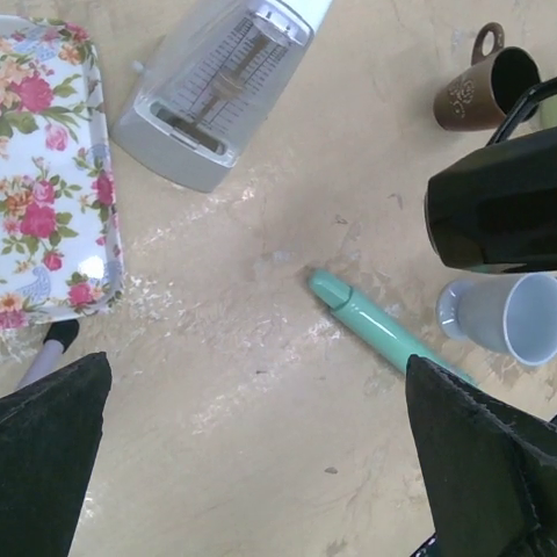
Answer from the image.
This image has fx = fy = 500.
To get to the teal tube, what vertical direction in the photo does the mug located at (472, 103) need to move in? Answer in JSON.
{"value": "down"}
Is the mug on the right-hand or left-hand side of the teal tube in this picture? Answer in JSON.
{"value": "right"}
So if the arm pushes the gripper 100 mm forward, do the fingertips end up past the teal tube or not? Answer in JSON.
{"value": false}
